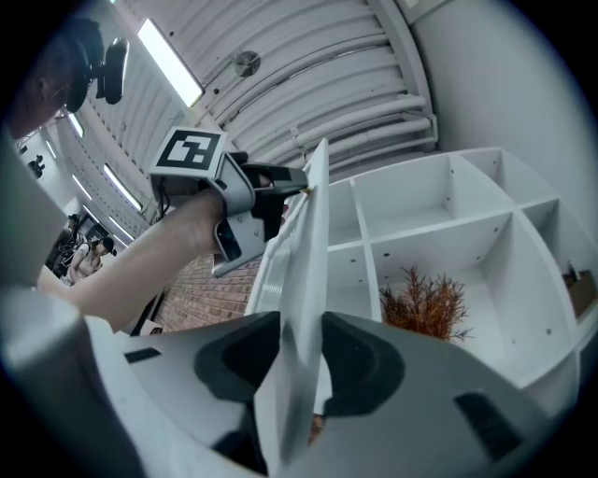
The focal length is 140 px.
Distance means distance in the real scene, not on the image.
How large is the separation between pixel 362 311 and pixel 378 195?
0.438 meters

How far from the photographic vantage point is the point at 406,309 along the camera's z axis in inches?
10.39

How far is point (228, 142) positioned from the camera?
4.098ft

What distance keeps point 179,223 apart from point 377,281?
480 mm

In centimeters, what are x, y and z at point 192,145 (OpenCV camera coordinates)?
(-9.9, -8.9, 9.7)

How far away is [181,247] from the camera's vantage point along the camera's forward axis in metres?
0.114

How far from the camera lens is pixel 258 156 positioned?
4.574ft

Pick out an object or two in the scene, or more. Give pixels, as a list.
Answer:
- door (313, 243)

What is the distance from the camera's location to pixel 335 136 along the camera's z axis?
100.4 cm

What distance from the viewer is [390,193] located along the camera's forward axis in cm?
49.0

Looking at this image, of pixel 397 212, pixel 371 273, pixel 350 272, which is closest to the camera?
pixel 371 273

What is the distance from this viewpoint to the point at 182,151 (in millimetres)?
92

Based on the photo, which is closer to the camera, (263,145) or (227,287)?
(227,287)

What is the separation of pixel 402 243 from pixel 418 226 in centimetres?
34.9

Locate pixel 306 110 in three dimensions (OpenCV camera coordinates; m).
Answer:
(0.057, -1.164, 0.992)

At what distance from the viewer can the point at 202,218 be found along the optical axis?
0.122 meters

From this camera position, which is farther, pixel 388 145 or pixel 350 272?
pixel 388 145

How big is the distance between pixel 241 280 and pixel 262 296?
25.99 inches
